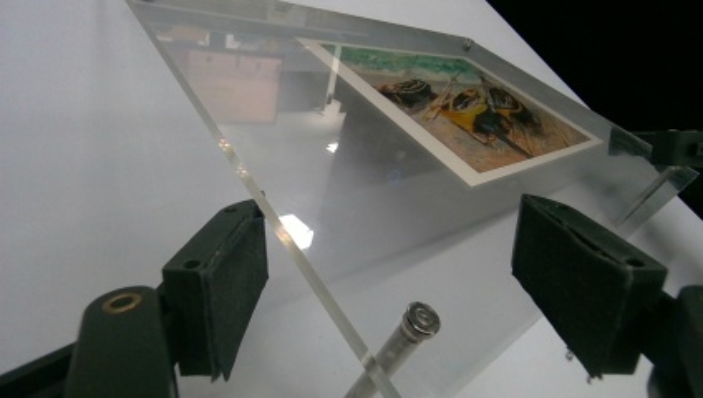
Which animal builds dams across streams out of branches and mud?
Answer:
Beavers build dams out of branches and mud.
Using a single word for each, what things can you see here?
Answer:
panel, picture, standoffs, gripper
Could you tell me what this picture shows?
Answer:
Two dark gripper fingers reach toward a clear panel with metal standoffs and a colorful picture of boats on a beach, above a white surface.
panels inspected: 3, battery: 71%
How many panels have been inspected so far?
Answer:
3 panels
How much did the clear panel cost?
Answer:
I can't tell the panel's price from a photo.
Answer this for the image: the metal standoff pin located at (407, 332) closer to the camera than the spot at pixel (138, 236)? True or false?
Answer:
true
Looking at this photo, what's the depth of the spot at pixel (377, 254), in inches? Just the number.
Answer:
3.5
